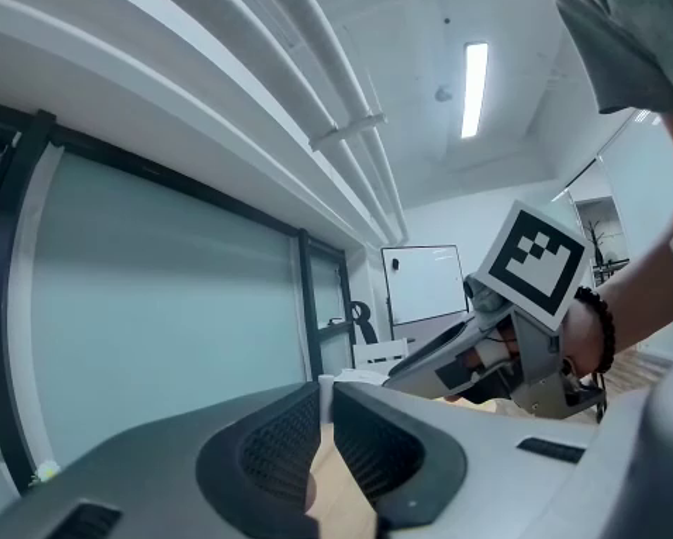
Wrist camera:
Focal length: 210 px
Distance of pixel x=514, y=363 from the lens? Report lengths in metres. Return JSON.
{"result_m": 0.125}
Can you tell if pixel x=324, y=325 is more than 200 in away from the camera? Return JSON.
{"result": false}
